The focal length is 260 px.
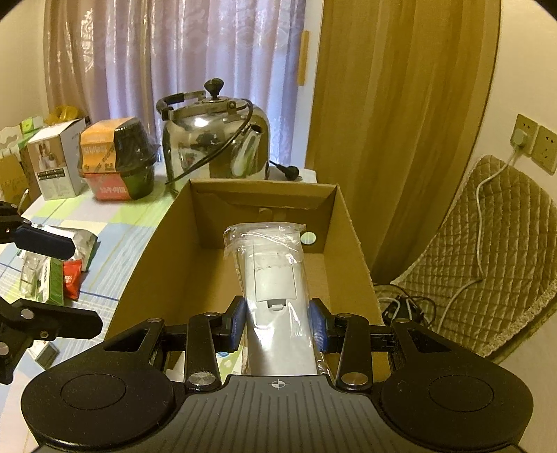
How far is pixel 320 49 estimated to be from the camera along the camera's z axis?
18.33 inches

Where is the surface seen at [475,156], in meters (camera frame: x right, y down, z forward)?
(0.575, -0.251, 0.575)

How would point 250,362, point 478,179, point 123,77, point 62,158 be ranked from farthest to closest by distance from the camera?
point 123,77
point 478,179
point 62,158
point 250,362

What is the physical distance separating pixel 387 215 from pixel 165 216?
0.669 m

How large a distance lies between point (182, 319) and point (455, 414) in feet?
1.073

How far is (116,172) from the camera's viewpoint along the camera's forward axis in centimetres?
44.2

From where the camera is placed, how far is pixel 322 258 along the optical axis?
41.7 cm

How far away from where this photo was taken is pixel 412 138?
0.589 meters

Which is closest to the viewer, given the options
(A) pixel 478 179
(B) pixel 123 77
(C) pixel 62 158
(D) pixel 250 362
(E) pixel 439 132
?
(D) pixel 250 362

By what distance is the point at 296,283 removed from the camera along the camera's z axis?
151 millimetres

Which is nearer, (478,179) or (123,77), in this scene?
(478,179)

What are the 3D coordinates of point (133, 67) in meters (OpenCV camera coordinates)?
(-0.825, -0.985, 1.058)

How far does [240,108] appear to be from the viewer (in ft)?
1.360

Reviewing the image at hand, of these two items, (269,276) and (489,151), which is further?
(489,151)

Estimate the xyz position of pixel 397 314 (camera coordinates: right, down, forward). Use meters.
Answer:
(0.343, 0.210, 0.684)

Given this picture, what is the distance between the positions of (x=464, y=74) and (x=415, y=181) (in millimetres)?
358

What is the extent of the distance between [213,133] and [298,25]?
1092 millimetres

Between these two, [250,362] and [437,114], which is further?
[437,114]

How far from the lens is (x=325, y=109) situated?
0.563 metres

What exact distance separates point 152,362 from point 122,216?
1.676 ft

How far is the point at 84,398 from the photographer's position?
3.7 cm

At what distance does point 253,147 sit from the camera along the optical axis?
15.19 inches

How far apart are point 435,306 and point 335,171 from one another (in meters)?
0.472
